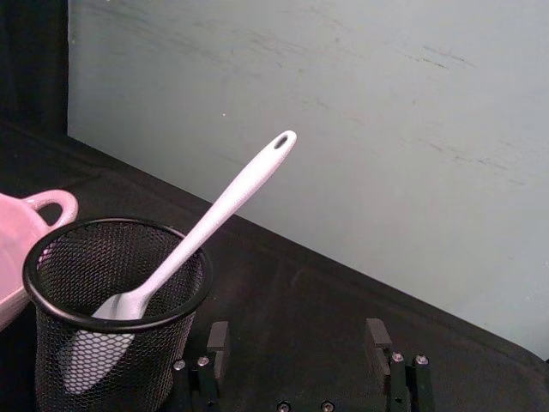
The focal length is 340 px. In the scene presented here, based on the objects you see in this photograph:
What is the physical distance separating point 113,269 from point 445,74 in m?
0.599

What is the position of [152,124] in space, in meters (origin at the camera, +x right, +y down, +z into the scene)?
(-0.283, -0.193, 0.784)

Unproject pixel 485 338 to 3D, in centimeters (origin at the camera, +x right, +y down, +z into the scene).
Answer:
(23.8, 14.9, 37.7)

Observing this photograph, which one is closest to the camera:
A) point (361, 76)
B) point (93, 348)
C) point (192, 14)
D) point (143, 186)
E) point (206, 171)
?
point (93, 348)

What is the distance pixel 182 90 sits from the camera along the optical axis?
28.86 inches

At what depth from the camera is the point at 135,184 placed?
0.431 metres

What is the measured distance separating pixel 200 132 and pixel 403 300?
1.817 ft

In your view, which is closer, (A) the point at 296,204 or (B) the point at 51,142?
(B) the point at 51,142

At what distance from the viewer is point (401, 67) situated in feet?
1.940

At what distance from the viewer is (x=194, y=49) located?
2.276 ft

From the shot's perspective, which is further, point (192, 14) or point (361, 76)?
point (192, 14)

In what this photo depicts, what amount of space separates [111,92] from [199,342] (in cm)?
71.6

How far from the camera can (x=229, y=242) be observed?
391mm

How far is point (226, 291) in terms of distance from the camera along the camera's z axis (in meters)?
0.325

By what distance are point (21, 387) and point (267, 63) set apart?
2.019 feet

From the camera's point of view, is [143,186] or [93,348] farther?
[143,186]

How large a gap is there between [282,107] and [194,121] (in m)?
0.207

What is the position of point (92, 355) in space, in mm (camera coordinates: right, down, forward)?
(-83, 68, 153)

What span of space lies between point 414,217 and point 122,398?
624 mm

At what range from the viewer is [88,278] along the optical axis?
0.669 ft

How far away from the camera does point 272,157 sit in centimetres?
19.9

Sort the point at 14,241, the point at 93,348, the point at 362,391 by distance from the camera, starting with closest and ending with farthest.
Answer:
the point at 93,348, the point at 14,241, the point at 362,391

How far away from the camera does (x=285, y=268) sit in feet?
1.249
